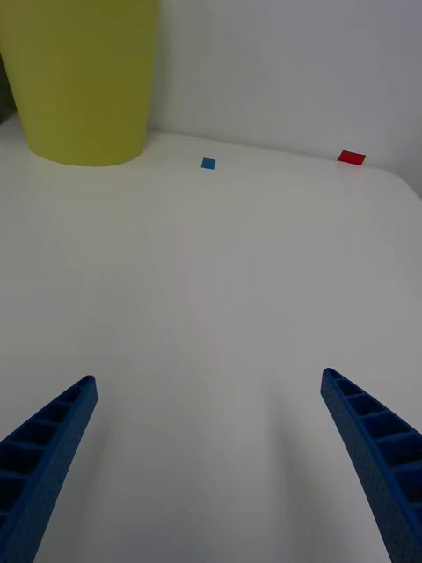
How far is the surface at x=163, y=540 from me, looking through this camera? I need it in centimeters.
approx. 15.8 centimeters

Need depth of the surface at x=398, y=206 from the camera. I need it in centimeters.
approx. 49.3 centimeters

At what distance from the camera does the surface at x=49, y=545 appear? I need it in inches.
approx. 5.9 inches

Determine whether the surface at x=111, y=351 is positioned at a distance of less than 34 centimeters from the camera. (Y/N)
Y

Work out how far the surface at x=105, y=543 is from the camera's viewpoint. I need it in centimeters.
approx. 15.4 centimeters

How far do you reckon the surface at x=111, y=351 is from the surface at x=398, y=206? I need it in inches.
approx. 17.9 inches

